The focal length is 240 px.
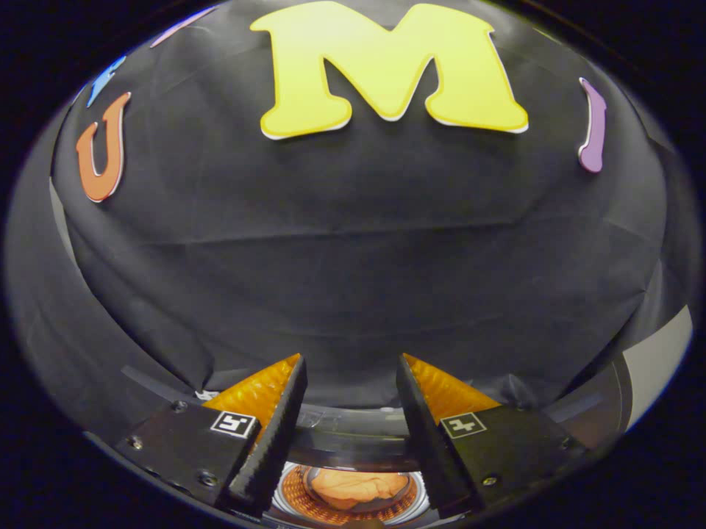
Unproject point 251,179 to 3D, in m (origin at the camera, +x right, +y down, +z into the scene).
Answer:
(-0.156, -0.149, 0.317)

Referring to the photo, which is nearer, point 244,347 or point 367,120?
point 367,120

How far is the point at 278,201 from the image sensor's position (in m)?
0.342

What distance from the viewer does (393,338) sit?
0.582 metres

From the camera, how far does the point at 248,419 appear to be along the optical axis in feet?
0.215

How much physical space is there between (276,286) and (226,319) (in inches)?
10.16

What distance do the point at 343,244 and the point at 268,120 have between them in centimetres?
25.6

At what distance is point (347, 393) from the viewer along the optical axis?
0.791 meters

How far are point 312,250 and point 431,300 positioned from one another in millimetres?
270

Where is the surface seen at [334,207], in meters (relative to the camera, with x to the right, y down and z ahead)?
(-0.028, -0.098, 0.345)

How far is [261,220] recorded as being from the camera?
36.6 cm

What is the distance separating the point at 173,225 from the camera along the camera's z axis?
38.0 cm

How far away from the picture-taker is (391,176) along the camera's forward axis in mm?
306

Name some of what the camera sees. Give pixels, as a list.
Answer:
- lid (351,441)
- washing machine (351,508)

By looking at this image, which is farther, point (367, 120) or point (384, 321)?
point (384, 321)

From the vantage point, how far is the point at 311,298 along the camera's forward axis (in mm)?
493

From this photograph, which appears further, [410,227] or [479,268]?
[479,268]

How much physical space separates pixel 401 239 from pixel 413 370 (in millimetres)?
282
